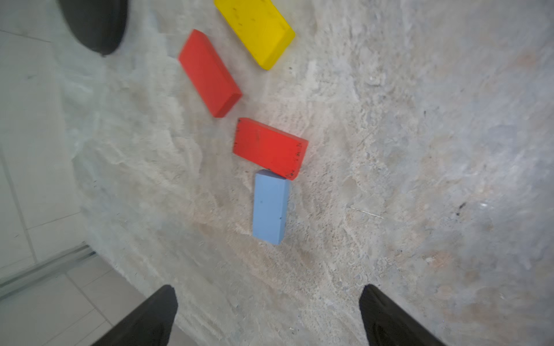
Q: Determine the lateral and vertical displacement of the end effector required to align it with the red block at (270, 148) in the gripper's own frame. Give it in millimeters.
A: The alignment correction needed for the red block at (270, 148) in the gripper's frame is 1 mm right and 41 mm up.
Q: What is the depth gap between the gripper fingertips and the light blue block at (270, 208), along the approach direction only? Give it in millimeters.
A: Around 77 mm to go.
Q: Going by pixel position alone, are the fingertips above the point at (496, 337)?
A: Yes.
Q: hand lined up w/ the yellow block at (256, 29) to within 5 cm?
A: No
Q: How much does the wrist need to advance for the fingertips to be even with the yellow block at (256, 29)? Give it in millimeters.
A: 98 mm forward.
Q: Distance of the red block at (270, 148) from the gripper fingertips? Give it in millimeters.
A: It measures 94 mm.
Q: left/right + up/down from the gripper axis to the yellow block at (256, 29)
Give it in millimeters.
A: Move the gripper 9 mm left and 115 mm up.
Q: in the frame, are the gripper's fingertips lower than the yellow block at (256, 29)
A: Yes.
